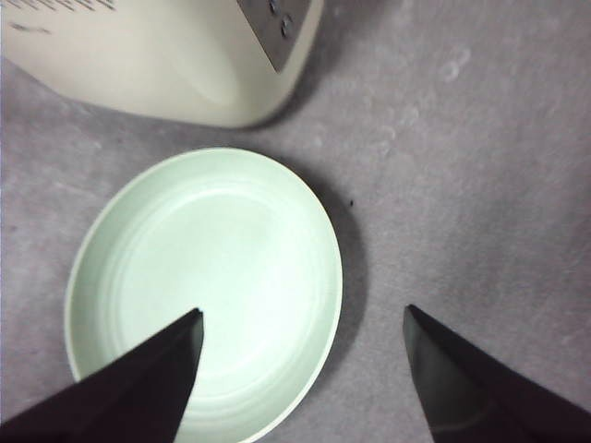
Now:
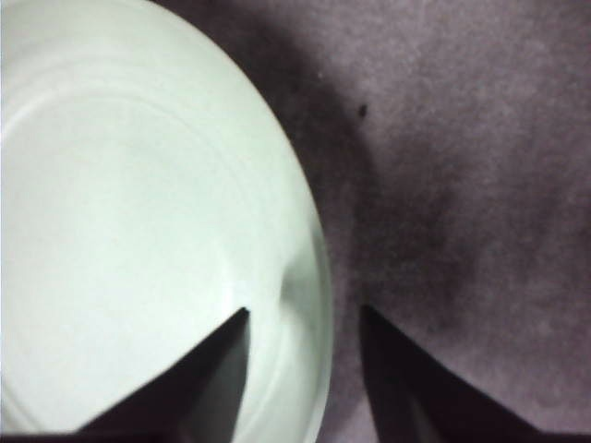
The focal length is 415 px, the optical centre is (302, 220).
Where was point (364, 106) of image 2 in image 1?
[352, 201]
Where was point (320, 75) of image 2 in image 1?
[332, 188]
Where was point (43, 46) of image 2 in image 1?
[201, 174]
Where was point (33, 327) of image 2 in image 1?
[161, 323]
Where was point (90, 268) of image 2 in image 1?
[205, 284]
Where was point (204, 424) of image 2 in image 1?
on the gripper
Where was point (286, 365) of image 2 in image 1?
[317, 318]
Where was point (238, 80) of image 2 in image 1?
[301, 185]
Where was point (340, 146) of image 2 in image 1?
[342, 217]
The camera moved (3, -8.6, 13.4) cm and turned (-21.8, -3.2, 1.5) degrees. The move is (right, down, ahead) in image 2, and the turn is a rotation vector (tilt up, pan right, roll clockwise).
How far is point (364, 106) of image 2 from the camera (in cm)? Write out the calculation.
Same point in image 1: (352, 201)
Lens distortion: small
Without the rotation = (352, 201) rotated by (21.8, 3.2, -1.5) degrees = (379, 29)
Parallax in y = 29 - 106 = -77 px
Pixels from centre = 29 - 220 = -191 px
Depth = (focal length · move down - pixels from centre · move ahead) / parallax = (415 · (-8.6) - (-191) · 13.4) / (-77) = (-3569 - (-2559.4)) / (-77) = -1009.6 / (-77) = 13.1 cm
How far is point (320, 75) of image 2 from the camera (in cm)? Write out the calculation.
Same point in image 1: (332, 188)
Lens distortion: small
Without the rotation = (332, 188) rotated by (21.8, 3.2, -1.5) degrees = (357, 14)
Parallax in y = 14 - 75 = -61 px
Pixels from centre = 14 - 220 = -206 px
Depth = (focal length · move down - pixels from centre · move ahead) / parallax = (415 · (-8.6) - (-206) · 13.4) / (-61) = (-3569 - (-2760.4)) / (-61) = -808.6 / (-61) = 13.3 cm
